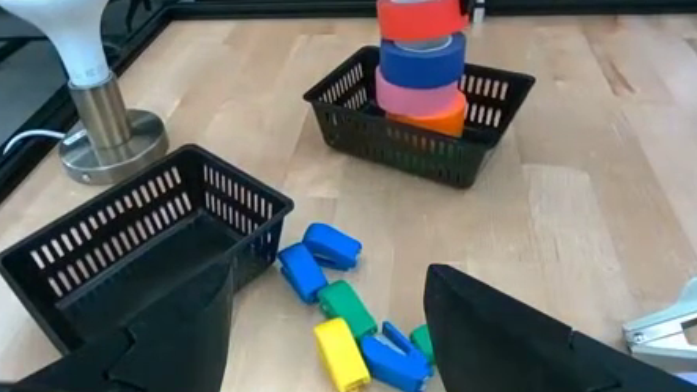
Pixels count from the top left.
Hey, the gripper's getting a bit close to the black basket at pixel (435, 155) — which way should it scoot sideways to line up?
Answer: right
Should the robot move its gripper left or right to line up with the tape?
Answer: right
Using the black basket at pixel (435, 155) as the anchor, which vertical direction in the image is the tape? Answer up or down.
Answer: up
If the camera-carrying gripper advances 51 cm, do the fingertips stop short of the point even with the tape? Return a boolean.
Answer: false
